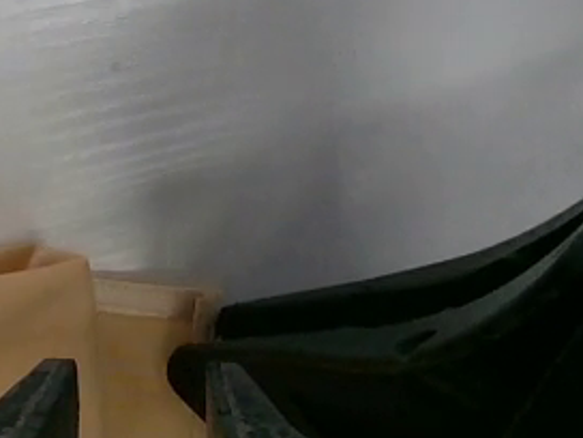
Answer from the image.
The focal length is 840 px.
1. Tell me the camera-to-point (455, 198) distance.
9.8 inches.
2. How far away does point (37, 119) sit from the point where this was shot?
7.5 inches.
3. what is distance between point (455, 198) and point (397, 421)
3.9 inches.
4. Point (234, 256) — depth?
8.7 inches.
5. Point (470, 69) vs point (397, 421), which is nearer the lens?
Point (397, 421).
